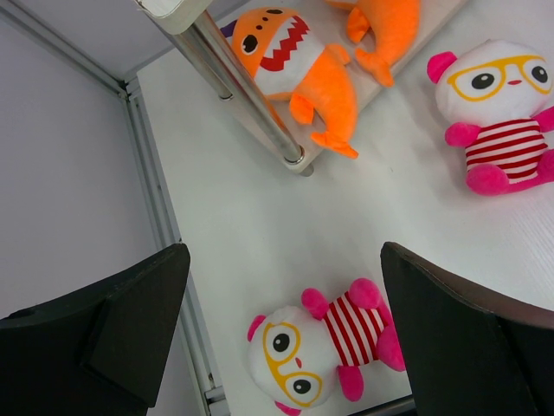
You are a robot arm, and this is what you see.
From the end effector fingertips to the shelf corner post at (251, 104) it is twenty-one centimetres.
